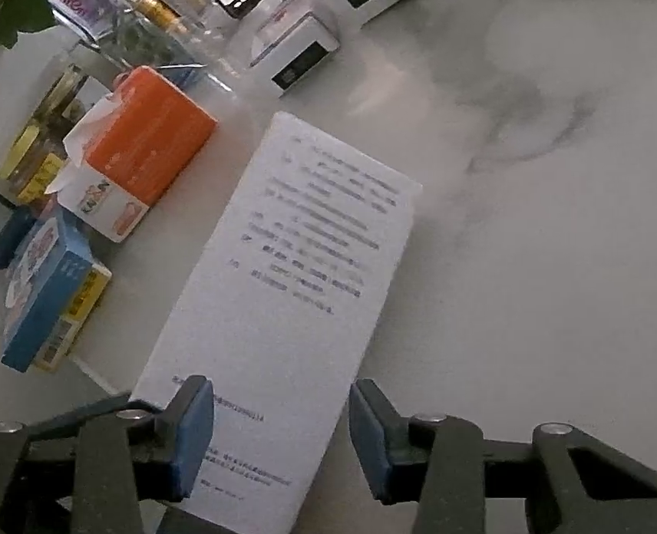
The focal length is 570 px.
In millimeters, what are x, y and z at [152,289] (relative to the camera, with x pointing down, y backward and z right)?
(15, -369, -116)

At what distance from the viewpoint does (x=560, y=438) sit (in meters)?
0.087

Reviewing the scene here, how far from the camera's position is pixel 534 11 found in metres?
0.243

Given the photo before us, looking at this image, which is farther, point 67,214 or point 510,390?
point 67,214

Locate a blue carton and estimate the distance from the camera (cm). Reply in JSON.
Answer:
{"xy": [51, 295], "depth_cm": 38.6}

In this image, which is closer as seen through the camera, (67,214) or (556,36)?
(556,36)

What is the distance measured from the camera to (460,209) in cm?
21.3

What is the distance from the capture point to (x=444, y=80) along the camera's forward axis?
26.5cm

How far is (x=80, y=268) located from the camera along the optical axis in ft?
1.279

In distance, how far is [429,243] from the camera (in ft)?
0.707

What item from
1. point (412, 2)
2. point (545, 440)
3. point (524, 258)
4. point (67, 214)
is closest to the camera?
point (545, 440)

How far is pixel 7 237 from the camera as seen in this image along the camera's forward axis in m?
0.578

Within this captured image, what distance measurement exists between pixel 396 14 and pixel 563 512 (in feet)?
1.087

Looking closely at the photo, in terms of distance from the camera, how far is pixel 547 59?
221 millimetres

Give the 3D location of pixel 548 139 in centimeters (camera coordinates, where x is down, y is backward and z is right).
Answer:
(-4.6, -19.9, 8.2)

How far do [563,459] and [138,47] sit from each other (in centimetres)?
59.7

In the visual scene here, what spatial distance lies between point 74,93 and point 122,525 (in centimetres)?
64.0

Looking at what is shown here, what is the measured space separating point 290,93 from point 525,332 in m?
0.267
